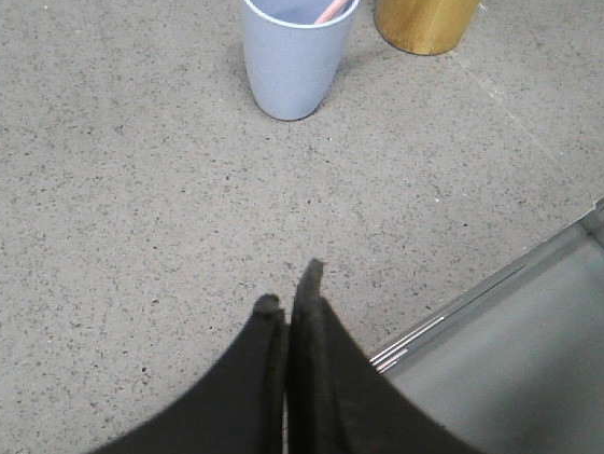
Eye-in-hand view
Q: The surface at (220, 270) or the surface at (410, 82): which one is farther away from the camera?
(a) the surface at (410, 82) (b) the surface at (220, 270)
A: (a) the surface at (410, 82)
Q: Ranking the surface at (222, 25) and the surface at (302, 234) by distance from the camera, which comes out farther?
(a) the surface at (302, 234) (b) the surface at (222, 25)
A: (b) the surface at (222, 25)
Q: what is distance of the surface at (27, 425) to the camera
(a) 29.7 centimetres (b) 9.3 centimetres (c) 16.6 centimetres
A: (a) 29.7 centimetres
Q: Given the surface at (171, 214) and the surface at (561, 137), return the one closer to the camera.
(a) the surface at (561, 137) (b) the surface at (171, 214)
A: (b) the surface at (171, 214)
